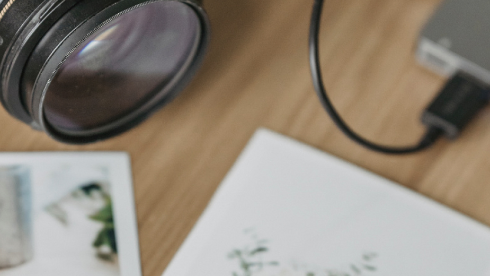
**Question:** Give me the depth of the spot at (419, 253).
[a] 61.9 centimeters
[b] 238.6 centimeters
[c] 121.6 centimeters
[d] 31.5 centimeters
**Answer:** [d]

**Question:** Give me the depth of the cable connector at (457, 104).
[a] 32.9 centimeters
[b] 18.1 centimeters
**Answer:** [a]

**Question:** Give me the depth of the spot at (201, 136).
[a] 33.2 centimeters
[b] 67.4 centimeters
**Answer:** [a]

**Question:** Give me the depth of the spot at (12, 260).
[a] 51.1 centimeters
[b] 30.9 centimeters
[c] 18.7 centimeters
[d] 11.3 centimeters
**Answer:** [b]

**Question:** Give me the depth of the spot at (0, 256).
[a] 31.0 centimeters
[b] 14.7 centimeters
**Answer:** [a]

